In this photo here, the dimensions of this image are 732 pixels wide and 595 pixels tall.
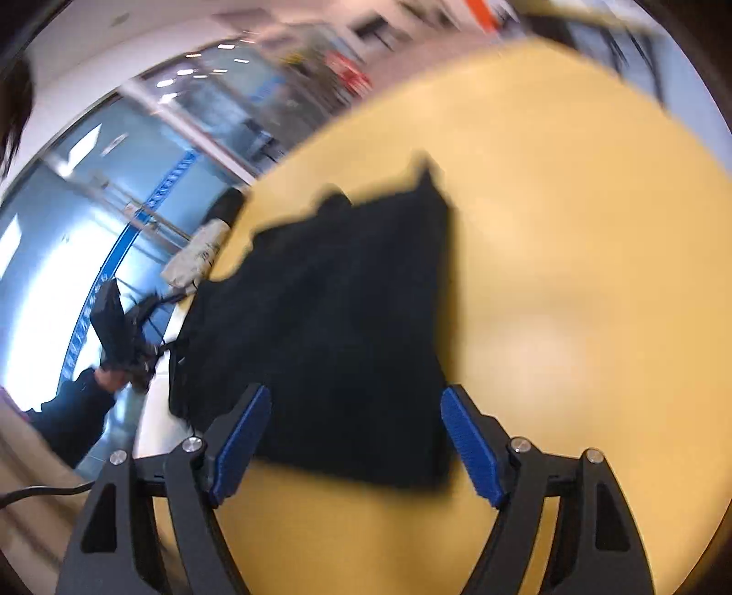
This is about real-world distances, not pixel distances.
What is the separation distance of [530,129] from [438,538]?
0.43 m

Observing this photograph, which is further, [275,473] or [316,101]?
[316,101]

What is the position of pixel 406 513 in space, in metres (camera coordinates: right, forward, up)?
(0.035, 0.160, -0.140)

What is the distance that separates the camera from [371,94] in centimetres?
309.0

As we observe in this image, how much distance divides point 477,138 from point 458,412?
14.28 inches

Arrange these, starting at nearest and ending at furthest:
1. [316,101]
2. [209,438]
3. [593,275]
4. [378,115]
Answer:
[209,438]
[593,275]
[378,115]
[316,101]

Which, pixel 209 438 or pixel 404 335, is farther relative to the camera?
pixel 404 335

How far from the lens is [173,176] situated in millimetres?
1693

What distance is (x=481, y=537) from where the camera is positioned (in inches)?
4.84

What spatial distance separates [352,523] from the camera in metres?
0.18

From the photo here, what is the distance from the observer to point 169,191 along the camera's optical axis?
1.67 m

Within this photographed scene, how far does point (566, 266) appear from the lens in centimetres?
17.3

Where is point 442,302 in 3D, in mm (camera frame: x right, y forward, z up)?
(73, 232, 10)

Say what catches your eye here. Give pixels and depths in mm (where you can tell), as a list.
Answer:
- garment (330, 321)
- pale folded cloth (197, 256): 727 mm
- table (572, 298): 162 mm

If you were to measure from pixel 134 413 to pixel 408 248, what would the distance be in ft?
6.62

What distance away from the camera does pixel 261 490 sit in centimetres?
24.3

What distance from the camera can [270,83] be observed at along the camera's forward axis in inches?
106.85

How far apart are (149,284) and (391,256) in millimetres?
1935
